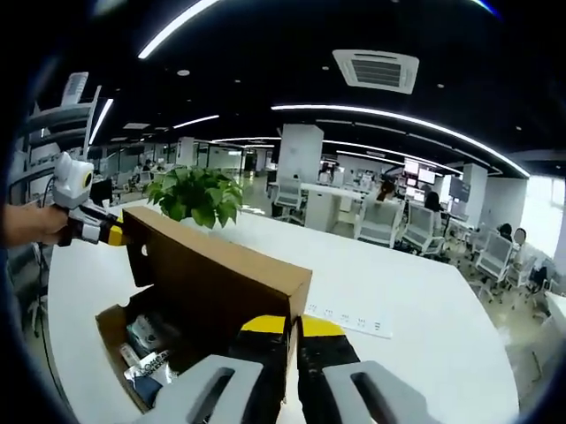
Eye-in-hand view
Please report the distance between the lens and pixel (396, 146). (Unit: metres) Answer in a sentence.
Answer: That's 5.10 meters.
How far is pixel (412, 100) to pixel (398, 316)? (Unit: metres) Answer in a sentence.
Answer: My estimate is 3.45 meters.
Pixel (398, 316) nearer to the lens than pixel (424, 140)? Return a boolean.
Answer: True
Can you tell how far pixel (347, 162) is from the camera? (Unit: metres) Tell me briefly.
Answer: 5.59 meters, roughly.
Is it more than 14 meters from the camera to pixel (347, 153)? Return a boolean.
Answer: False
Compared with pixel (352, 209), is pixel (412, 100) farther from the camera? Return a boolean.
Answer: False
